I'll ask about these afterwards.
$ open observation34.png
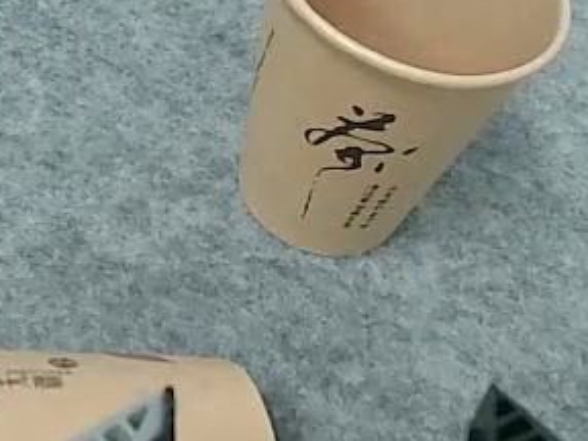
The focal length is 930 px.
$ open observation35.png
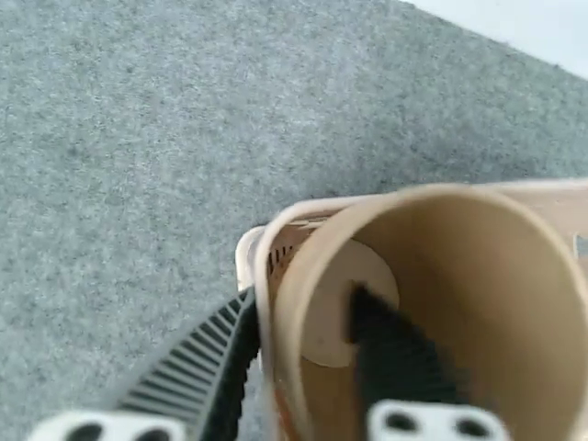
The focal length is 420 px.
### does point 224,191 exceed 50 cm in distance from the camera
no

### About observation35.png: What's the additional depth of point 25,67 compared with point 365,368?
It's 17 cm deeper.

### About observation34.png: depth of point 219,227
Somewhere near 23 cm.

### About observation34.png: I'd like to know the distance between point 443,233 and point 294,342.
Roughly 6 cm.

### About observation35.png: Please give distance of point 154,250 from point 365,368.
That's roughly 19 cm.

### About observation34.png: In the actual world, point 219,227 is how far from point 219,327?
Just about 3 cm.

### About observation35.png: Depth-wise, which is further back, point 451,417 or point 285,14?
The farther one is point 285,14.

